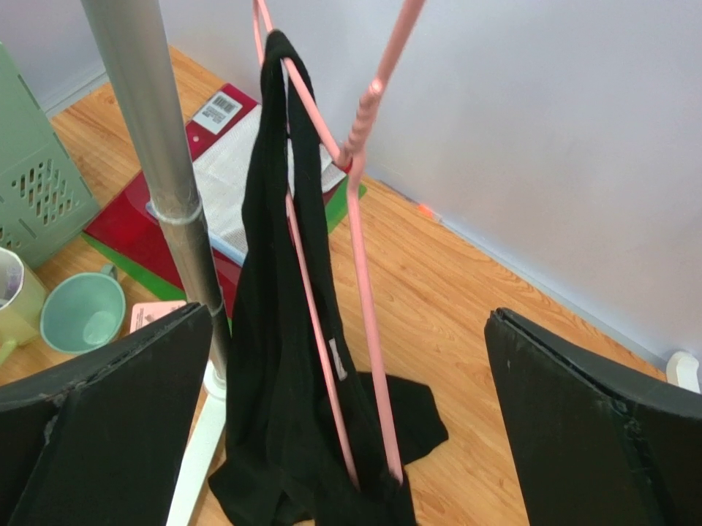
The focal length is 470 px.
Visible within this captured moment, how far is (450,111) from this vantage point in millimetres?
564

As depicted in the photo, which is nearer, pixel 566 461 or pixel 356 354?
pixel 566 461

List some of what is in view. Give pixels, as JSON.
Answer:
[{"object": "pink hanger", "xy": [357, 232]}]

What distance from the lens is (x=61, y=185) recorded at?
1.780 ft

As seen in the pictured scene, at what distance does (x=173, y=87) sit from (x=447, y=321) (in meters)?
0.526

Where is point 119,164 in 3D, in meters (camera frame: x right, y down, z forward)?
(-0.332, -0.141, 0.673)

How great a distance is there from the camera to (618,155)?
484 millimetres

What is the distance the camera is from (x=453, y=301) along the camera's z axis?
0.648 meters

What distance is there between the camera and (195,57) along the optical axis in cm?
77.3

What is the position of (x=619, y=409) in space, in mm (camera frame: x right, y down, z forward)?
(43, 23, 75)

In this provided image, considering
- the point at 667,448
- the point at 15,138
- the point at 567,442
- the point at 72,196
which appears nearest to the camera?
the point at 667,448

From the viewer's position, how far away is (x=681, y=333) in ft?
2.006

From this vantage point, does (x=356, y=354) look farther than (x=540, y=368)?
Yes

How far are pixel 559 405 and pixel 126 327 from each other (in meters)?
0.561

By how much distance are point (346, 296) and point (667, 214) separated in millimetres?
380

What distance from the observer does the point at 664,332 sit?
628 mm

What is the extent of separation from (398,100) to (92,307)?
1.492 feet

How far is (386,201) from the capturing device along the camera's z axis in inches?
27.92
